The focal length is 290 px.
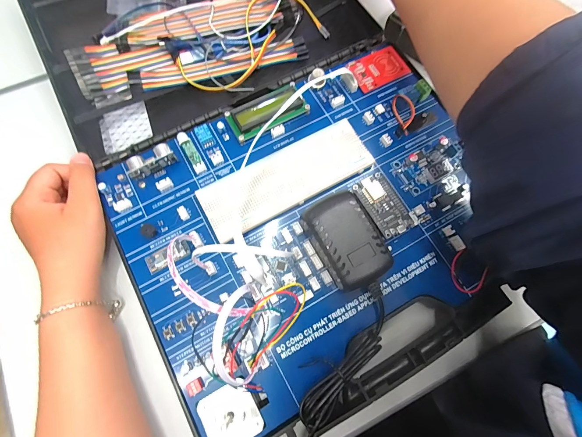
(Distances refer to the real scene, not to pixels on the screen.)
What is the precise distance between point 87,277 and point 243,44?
307 millimetres

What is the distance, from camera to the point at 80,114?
0.314m

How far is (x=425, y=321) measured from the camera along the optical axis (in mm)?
284

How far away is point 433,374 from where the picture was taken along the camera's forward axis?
274 millimetres

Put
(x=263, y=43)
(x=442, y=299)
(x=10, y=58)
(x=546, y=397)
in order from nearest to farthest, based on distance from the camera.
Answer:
(x=546, y=397) → (x=442, y=299) → (x=263, y=43) → (x=10, y=58)

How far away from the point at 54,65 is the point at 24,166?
0.134 metres

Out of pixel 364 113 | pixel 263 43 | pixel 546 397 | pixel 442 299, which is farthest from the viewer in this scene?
pixel 263 43

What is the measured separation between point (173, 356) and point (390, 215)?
22.1 centimetres

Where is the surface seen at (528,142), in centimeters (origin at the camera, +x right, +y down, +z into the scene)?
(13.1, -4.2, 16.2)

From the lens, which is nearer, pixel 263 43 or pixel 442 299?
pixel 442 299

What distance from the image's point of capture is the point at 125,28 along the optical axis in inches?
13.60

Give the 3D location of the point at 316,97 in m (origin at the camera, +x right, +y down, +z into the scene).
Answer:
(0.027, -0.129, 0.312)

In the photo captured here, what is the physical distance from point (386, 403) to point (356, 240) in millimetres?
165

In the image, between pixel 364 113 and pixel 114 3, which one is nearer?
pixel 364 113

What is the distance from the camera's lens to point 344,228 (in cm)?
23.6

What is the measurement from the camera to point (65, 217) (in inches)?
9.48

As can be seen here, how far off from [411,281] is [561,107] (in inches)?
6.35

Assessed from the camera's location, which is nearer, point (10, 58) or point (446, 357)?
point (446, 357)

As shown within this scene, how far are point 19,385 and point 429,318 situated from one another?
1.291 feet

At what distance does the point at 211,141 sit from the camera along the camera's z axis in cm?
29.1

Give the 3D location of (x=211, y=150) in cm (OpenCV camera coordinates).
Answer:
(-7.9, -6.7, 28.9)

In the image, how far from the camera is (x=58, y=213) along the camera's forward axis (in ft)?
0.797

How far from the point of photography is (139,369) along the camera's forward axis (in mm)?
269
